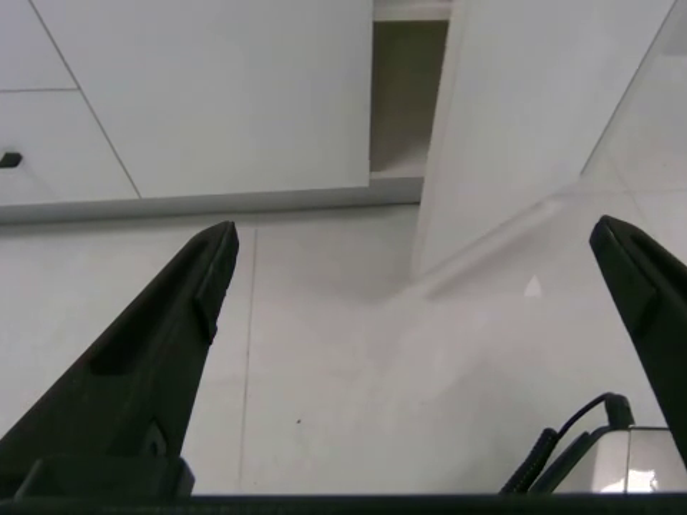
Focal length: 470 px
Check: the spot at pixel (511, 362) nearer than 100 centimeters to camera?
Yes

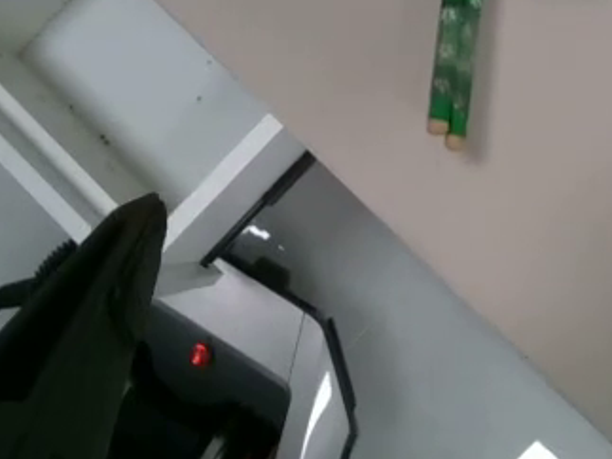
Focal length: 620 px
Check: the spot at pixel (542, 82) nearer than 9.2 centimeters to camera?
No

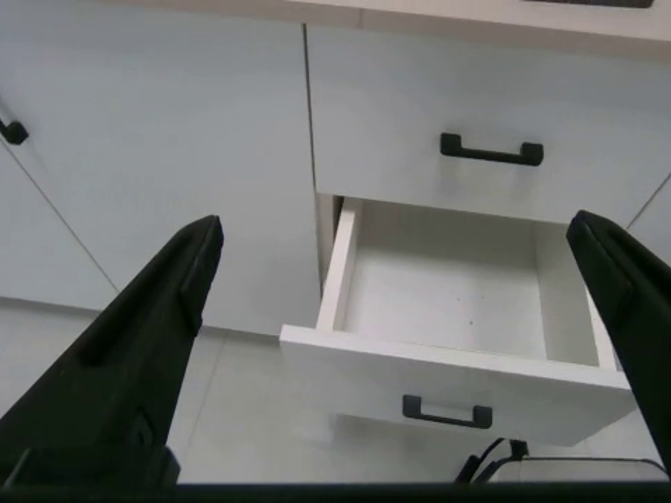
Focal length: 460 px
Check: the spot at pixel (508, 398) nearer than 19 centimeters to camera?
No

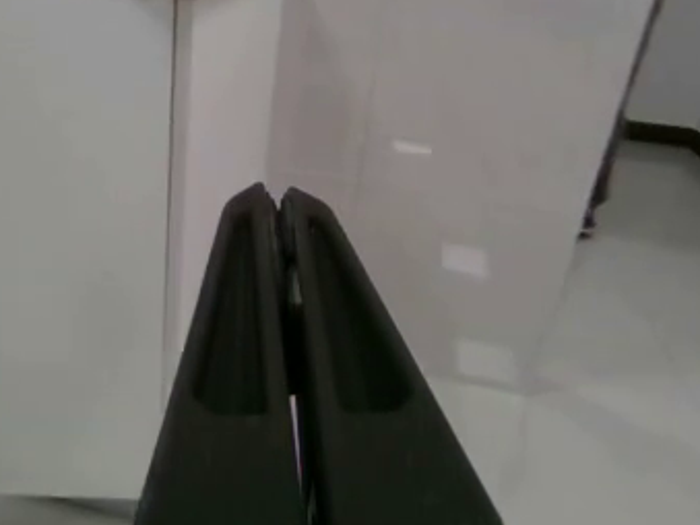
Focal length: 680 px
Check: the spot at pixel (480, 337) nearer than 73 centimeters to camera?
No

